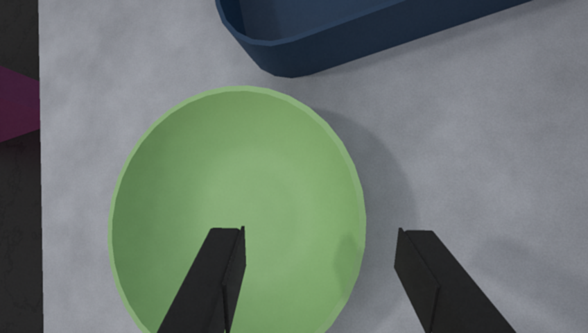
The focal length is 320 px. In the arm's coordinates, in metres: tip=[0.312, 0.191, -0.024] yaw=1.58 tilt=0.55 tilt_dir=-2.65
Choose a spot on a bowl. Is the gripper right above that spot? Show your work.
Bowl: pixel (237, 183)
Spot straight below the gripper: (337, 240)
Offset right in the image: about -0.063 m
Offset up in the image: about 0.032 m
Image right, in the arm's axes = (cos(yaw), sin(yaw)) = (cos(1.58), sin(1.58)) = (-0.009, 1.000)
Image up, in the arm's axes = (-sin(yaw), cos(yaw)) = (-1.000, -0.009)
Move = offset right * image right + offset up * image up = -0.063 * (-0.009, 1.000) + 0.032 * (-1.000, -0.009) = (-0.031, -0.063) m
New position = tip + move = (0.312, 0.191) + (-0.031, -0.063) = (0.281, 0.128) m
Distance to move = sqrt((-0.031)^2 + (-0.063)^2) = 0.070 m
Lined up (within 0.02 m)? 0.070 >= 0.02, so no
